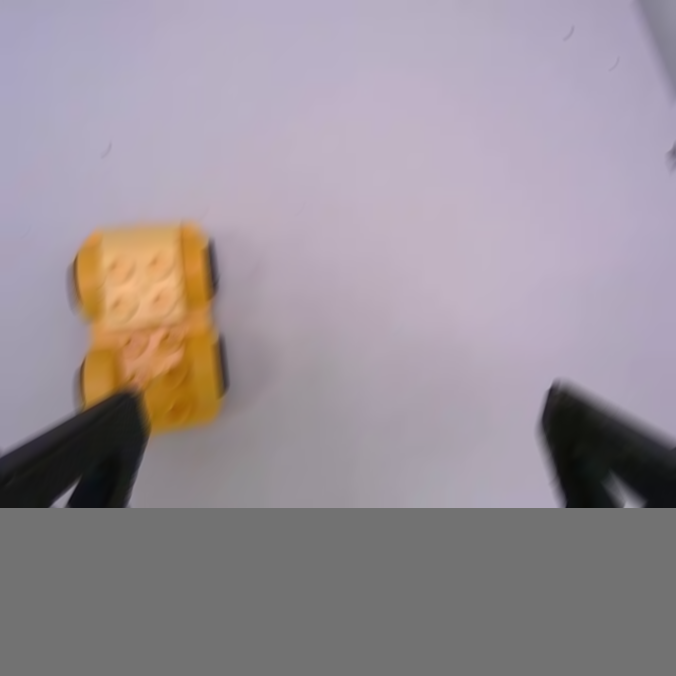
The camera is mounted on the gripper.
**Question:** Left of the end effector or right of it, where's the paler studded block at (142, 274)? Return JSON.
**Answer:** {"estimate": "left"}

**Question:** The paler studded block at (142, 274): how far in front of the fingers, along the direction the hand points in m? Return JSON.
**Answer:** {"estimate_m": 0.086}

